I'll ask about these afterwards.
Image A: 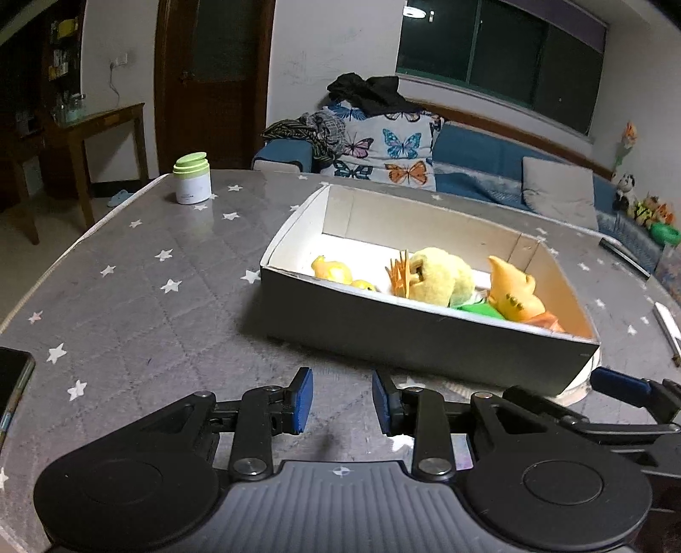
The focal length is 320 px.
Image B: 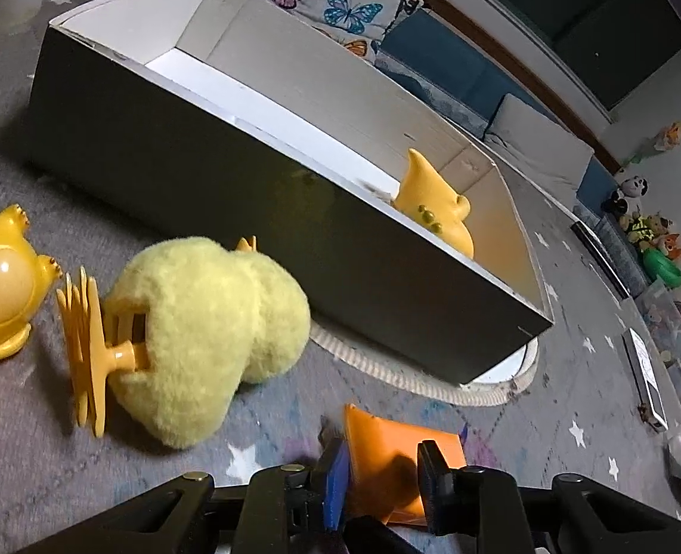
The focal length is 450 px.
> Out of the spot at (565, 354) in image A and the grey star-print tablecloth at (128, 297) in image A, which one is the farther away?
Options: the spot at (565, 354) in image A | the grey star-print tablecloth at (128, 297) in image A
the grey star-print tablecloth at (128, 297) in image A
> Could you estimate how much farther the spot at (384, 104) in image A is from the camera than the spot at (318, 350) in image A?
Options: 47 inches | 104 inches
47 inches
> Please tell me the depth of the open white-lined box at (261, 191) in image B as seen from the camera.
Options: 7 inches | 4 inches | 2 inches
7 inches
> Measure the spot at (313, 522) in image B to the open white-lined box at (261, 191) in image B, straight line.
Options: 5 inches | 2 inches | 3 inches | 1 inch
5 inches
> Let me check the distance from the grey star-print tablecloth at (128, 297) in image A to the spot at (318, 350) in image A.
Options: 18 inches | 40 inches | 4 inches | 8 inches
8 inches
